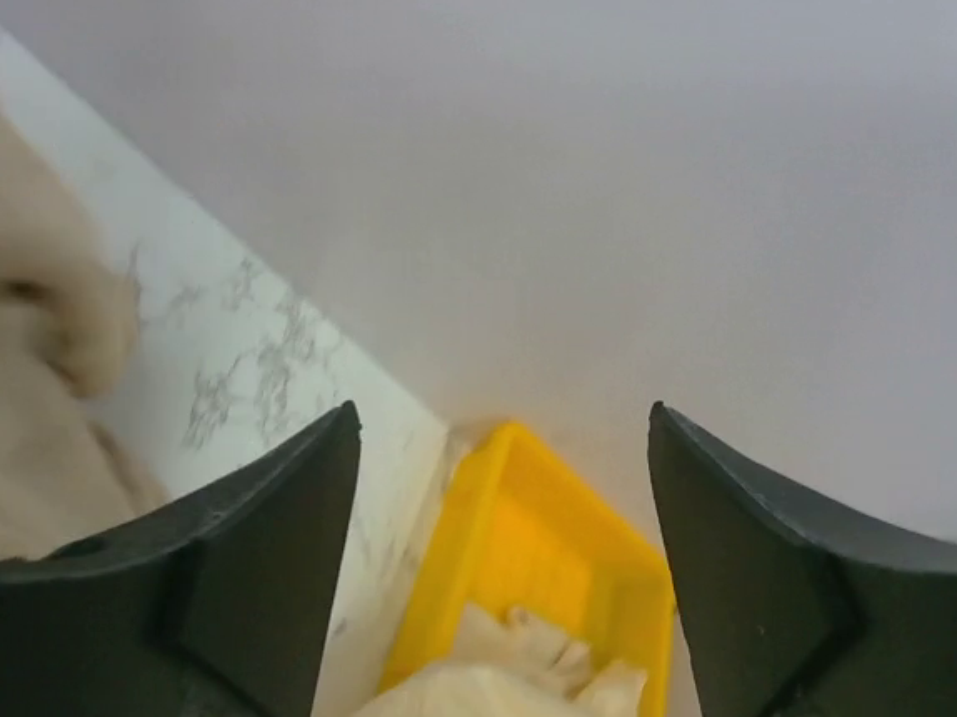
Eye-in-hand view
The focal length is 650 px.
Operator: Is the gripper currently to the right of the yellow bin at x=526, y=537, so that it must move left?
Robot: No.
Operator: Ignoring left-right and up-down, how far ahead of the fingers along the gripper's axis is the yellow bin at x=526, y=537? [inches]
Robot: Close to 5.7in.
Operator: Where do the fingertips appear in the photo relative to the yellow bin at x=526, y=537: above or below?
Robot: The fingertips appear above the yellow bin at x=526, y=537 in the photo.
